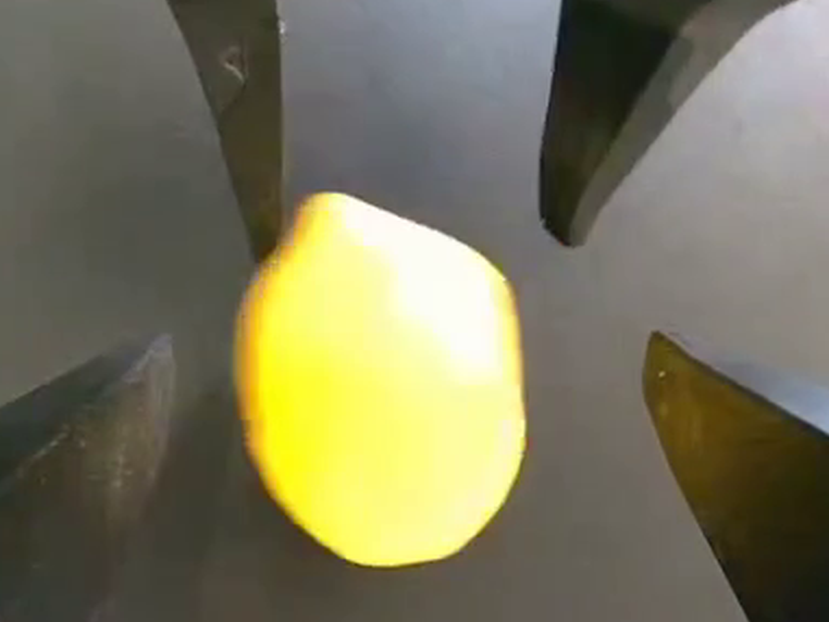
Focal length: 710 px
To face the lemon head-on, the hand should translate 0.008 m to the left and 0.004 m up.
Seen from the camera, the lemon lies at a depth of 0.110 m.
